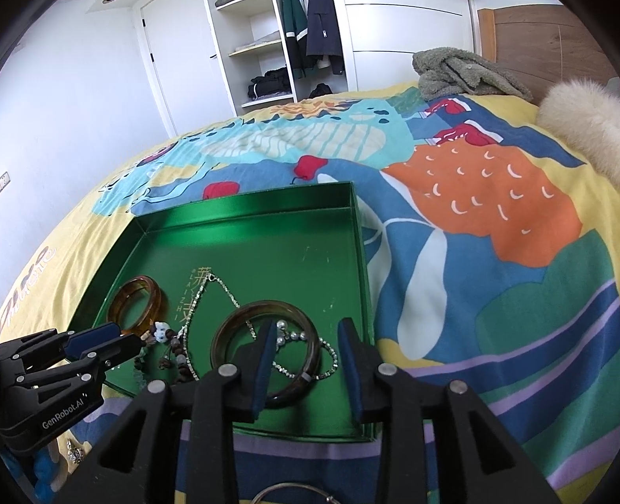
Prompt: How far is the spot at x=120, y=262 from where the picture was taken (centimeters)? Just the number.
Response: 24.6

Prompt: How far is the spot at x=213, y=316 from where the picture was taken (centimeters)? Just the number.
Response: 18.4

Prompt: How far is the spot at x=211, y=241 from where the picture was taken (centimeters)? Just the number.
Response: 25.3

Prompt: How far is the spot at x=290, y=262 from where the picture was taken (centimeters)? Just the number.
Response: 21.4

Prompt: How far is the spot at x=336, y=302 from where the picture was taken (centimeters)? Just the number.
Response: 17.7

